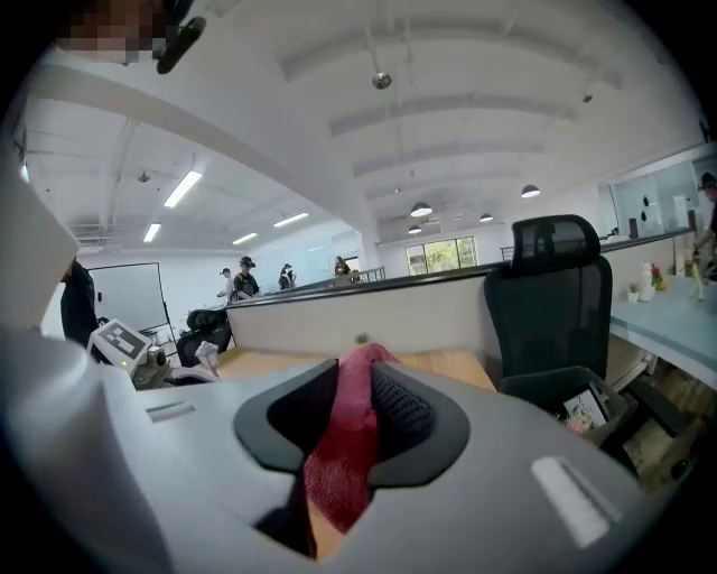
Given point (234, 168) and point (438, 215), return the one farther from the camera. -> point (438, 215)
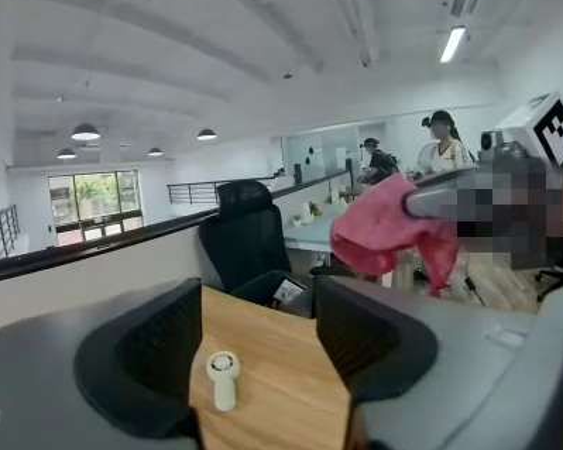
Given point (391, 23) and point (347, 92), return the one farther from the camera. -> point (347, 92)
